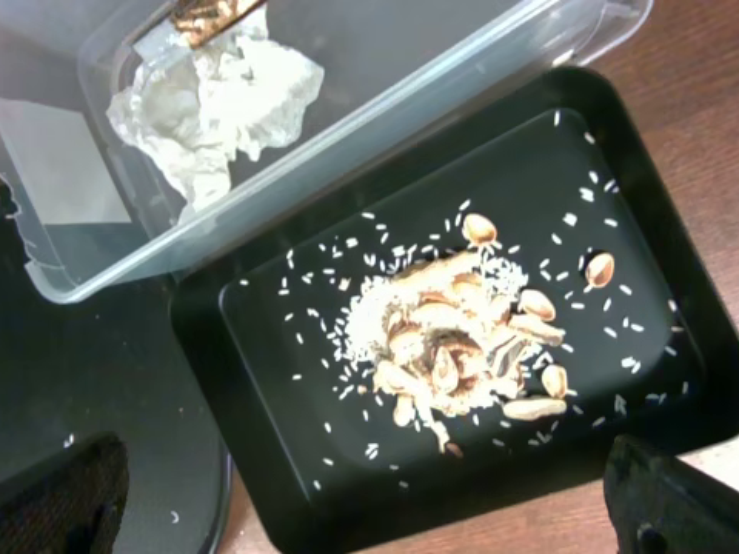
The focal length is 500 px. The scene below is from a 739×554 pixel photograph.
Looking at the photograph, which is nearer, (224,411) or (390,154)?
(390,154)

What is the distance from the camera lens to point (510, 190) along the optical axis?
27.9 cm

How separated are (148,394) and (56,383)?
9.0 cm

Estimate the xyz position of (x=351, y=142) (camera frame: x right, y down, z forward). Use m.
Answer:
(-0.008, -0.059, 0.218)

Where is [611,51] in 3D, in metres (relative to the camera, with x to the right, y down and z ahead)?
(0.126, -0.117, 0.259)

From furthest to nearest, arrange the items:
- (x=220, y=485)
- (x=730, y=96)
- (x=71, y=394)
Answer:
(x=71, y=394), (x=220, y=485), (x=730, y=96)

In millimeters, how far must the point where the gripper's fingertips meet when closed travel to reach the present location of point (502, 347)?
203

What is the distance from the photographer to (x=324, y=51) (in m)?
0.301

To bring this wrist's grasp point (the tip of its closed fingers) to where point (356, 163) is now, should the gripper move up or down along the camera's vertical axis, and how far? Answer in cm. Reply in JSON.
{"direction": "up", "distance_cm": 9.4}

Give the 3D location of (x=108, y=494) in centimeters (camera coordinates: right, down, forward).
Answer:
(-4.7, 3.9, 8.8)

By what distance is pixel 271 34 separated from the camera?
12.23 inches

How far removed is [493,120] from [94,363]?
331 mm

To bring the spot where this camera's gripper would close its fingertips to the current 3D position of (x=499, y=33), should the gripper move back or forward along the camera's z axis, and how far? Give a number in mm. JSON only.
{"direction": "forward", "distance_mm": 83}

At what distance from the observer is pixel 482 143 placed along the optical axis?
0.923 feet

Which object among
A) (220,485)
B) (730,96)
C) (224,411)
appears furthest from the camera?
(220,485)

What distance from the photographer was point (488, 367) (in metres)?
0.285

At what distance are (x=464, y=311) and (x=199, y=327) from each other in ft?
0.554

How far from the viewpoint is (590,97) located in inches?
9.76

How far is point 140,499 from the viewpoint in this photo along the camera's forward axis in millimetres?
373

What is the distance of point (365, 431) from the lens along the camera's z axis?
0.316 m

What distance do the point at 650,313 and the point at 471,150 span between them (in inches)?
5.09

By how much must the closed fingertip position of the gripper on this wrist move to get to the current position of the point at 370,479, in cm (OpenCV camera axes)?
(0.2, 9.5, 22.4)

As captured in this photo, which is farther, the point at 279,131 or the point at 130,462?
the point at 130,462

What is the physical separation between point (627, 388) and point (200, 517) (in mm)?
297

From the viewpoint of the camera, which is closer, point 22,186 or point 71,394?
point 22,186

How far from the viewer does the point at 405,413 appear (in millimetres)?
306

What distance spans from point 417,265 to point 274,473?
0.164 m
